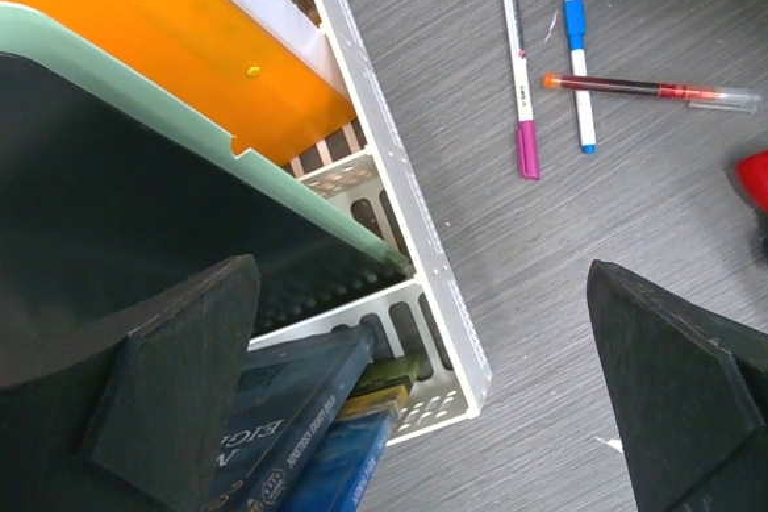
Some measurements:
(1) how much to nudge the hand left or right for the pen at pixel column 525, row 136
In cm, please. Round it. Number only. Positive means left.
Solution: -7
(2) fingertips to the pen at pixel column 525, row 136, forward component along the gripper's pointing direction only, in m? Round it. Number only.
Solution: 0.21
